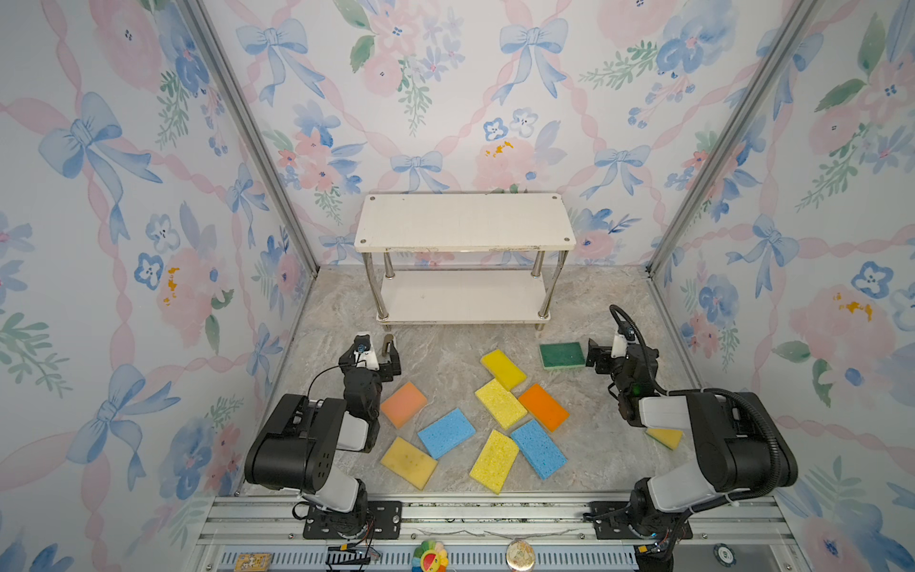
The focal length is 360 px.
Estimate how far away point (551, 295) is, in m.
0.945
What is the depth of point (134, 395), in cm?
57.6
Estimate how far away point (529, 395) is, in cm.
93.3
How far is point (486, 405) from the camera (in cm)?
91.2
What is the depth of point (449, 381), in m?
0.966
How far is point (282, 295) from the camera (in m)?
1.081
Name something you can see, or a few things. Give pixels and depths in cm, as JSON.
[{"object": "yellow orange sponge", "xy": [414, 465], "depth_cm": 81.3}, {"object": "yellow sponge", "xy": [495, 461], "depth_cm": 82.2}, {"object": "peach pink sponge", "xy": [401, 407], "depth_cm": 90.3}, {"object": "yellow sponge", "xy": [504, 405], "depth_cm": 90.7}]
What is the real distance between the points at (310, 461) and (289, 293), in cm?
80.0
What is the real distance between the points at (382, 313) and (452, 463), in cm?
43.5
